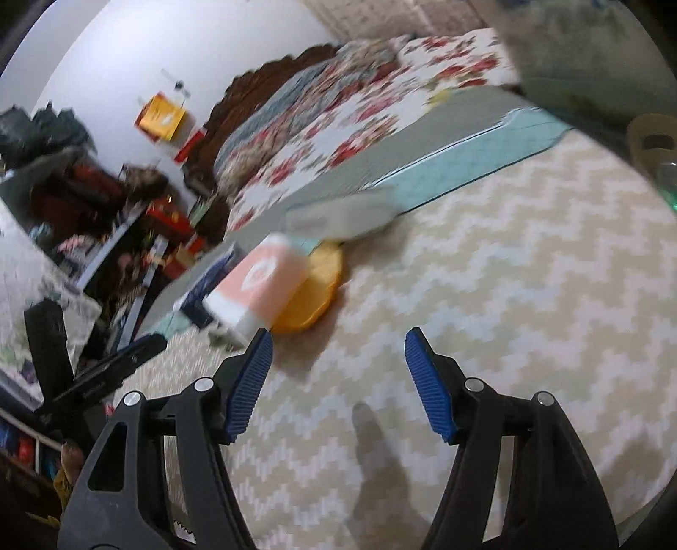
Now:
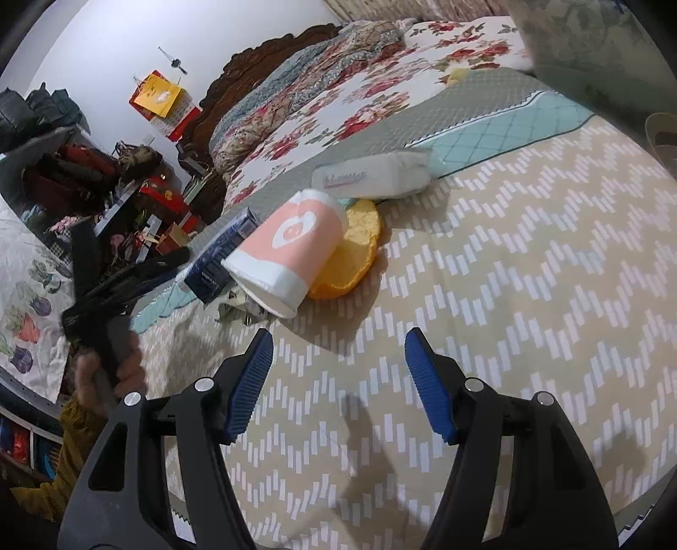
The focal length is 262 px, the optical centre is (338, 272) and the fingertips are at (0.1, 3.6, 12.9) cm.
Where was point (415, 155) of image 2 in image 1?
[371, 197]
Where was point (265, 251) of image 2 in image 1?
[235, 293]
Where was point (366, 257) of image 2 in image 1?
[324, 297]
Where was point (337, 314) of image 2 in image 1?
[302, 345]
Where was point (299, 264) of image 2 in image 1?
[261, 306]
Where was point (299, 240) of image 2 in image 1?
[262, 284]
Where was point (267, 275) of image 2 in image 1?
[234, 315]
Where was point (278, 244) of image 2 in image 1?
[246, 287]
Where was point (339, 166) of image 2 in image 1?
[306, 208]
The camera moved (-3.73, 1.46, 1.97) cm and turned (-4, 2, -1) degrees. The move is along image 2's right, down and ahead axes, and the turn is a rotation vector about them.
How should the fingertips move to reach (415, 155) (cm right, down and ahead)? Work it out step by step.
In image 1: (371, 197)
Lens distortion: too large to triangulate
Estimated depth ≈ 17.7 cm
Right of the camera ≈ 5.8 cm
Down from the camera ≈ -8.8 cm
From the fingertips = (right, down, depth) - fingertips = (5.8, -8.8, 17.7) - (0.1, 3.6, 12.9) = (5.7, -12.4, 4.8) cm
Is that point where the fingertips would close? no
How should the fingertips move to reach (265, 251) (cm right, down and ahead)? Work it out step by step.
In image 1: (235, 293)
Lens distortion: too large to triangulate
Estimated depth ≈ 16.8 cm
Right of the camera = (x - centre x) × depth / focal length = (265 - 338) × 16.8 / 262 = -4.7 cm
Down from the camera = (y - centre y) × depth / focal length = (251 - 272) × 16.8 / 262 = -1.3 cm
From the fingertips = (right, down, depth) - fingertips = (-4.7, -1.3, 16.8) - (0.1, 3.6, 12.9) = (-4.8, -4.9, 3.9) cm
Is that point where the fingertips would close? no
